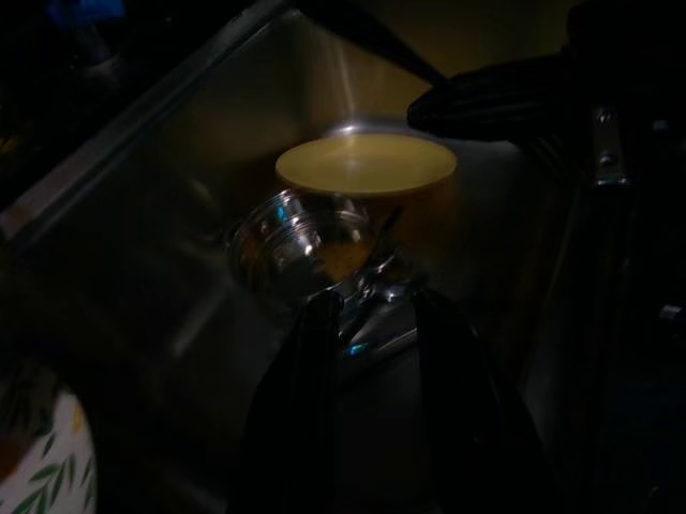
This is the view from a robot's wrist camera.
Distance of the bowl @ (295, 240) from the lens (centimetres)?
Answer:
49.2 centimetres
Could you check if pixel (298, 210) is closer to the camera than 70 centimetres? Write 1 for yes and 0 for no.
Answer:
1
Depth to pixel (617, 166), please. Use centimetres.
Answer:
14.6 centimetres
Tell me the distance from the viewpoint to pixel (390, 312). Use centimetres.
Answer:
44.4 centimetres
